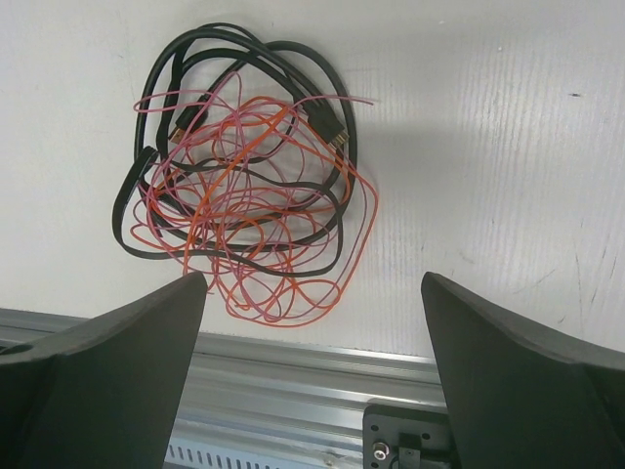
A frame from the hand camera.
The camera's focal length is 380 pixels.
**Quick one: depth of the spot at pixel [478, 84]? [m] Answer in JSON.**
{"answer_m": 0.218}

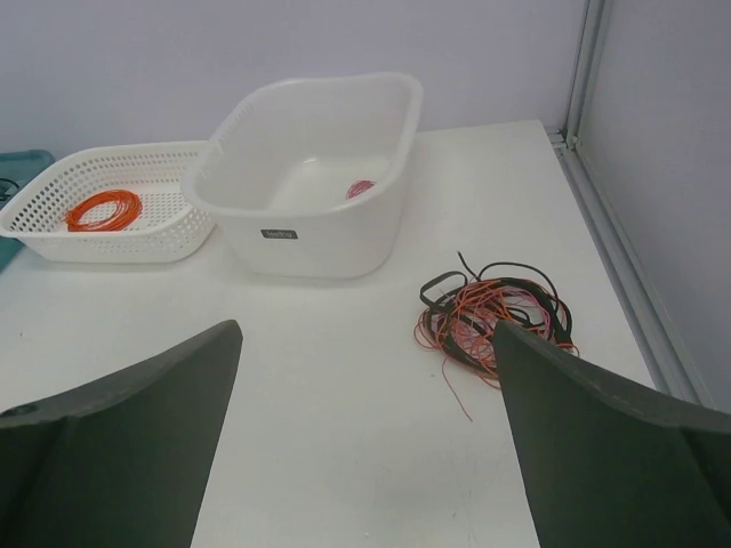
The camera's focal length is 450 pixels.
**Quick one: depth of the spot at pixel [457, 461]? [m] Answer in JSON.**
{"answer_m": 0.424}

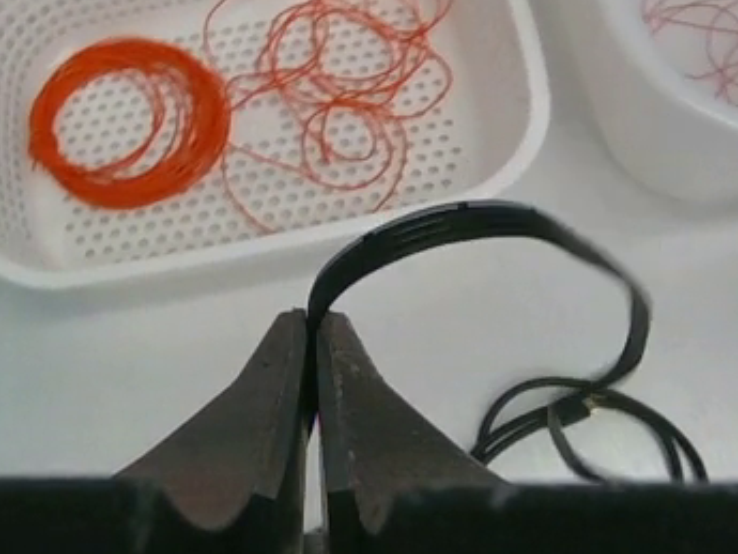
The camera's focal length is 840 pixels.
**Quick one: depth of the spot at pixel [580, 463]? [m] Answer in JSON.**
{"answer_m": 0.503}

